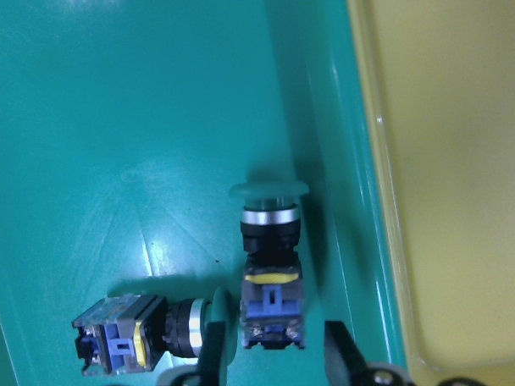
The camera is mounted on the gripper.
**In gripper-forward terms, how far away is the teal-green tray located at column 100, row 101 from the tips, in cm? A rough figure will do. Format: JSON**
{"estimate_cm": 7}

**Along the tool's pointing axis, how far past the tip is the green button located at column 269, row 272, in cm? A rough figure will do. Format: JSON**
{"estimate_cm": 2}

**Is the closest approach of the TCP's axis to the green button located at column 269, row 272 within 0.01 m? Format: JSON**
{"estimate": false}

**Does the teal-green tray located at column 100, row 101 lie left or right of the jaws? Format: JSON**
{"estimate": "left"}

